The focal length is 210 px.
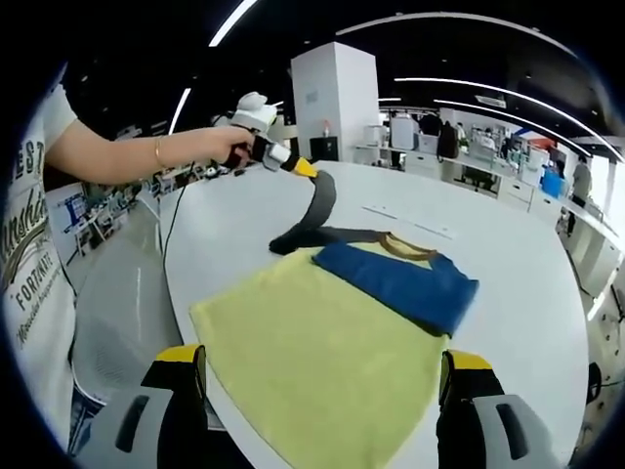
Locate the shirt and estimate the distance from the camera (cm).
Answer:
(322, 362), 23.1 cm

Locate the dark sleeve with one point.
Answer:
(315, 210)

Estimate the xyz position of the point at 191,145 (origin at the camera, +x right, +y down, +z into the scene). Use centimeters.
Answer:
(-19.6, -16.5, 23.7)

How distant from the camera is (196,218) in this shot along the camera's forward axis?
2.278 feet

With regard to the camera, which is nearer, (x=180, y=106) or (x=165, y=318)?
(x=165, y=318)

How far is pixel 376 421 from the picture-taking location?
159mm

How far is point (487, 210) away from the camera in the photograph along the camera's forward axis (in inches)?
23.39

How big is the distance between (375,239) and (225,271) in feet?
1.10

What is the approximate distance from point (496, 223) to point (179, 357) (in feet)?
2.64

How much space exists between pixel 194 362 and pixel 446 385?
120 millimetres

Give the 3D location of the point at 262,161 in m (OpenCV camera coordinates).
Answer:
(-0.101, -0.159, 0.321)

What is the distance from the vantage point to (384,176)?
96.1cm

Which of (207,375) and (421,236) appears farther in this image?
(421,236)

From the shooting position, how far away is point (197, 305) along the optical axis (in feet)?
1.05

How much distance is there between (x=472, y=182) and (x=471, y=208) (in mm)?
2828

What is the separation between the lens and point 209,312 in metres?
0.31

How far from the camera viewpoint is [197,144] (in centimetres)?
24.2

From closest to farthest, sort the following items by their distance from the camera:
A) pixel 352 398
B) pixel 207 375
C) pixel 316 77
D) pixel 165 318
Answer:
pixel 352 398
pixel 207 375
pixel 165 318
pixel 316 77

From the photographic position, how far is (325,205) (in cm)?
38.6
